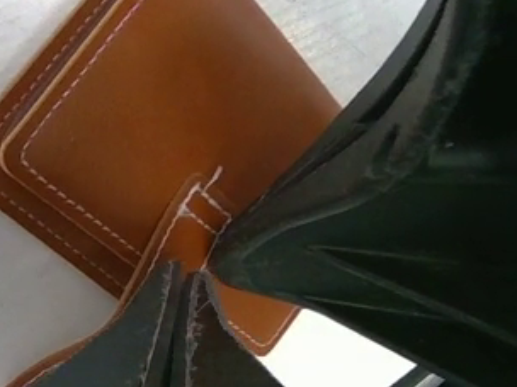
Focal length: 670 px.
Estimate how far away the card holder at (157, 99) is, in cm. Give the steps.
Actual span ≈ 7.9 cm
Edge pixels: (45, 242), (256, 5)
Apparent span = √((256 − 45)² + (242 − 5)²) = 317 px
Distance = focal length × actual span ÷ apparent span = 670 × 7.9 ÷ 317 = 16.7 cm
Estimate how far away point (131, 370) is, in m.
0.09
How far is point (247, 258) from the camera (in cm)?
15.5
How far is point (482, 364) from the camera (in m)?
0.14
